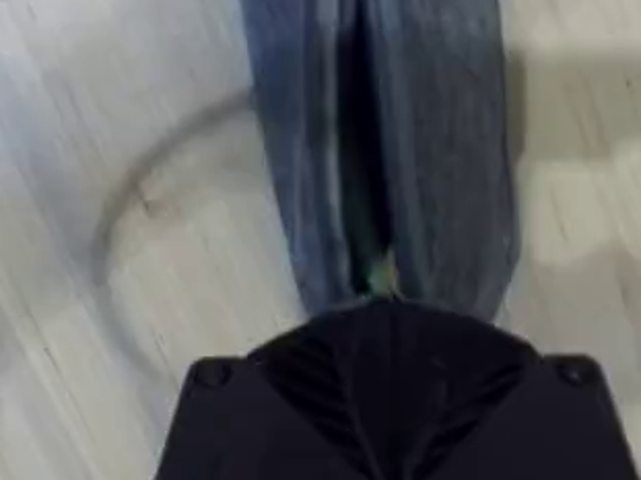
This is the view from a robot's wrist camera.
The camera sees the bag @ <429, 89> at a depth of 196 millimeters.
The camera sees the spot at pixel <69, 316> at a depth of 312 millimeters.
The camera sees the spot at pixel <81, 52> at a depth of 285 millimeters.
